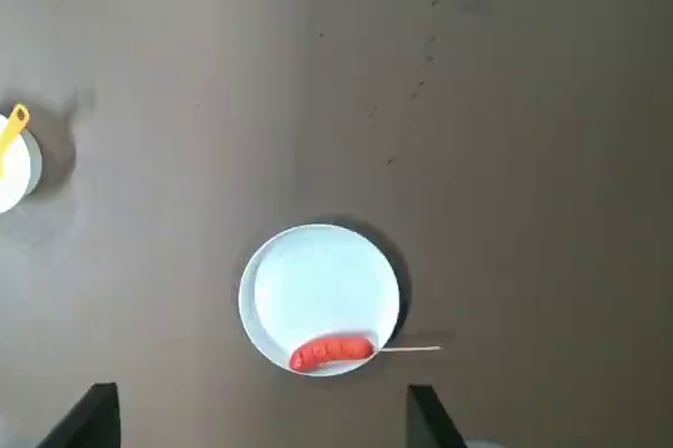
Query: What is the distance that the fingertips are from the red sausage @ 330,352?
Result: ~0.415 metres
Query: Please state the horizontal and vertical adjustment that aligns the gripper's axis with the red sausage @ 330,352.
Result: right by 0.050 metres and down by 0.143 metres
